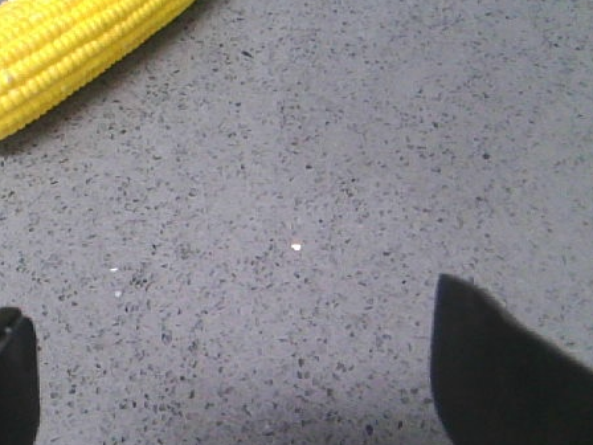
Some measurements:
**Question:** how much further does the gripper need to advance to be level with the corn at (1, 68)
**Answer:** 17.0 centimetres

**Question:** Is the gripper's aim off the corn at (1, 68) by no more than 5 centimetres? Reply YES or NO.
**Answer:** NO

